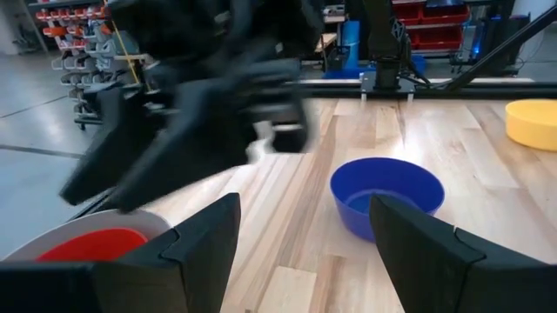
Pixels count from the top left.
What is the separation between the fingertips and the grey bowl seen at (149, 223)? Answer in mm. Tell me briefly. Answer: Roughly 219 mm.
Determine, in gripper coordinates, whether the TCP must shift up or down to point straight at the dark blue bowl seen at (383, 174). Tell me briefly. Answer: Move down.
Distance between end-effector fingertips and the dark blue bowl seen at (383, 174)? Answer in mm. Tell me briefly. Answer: Looks like 278 mm.
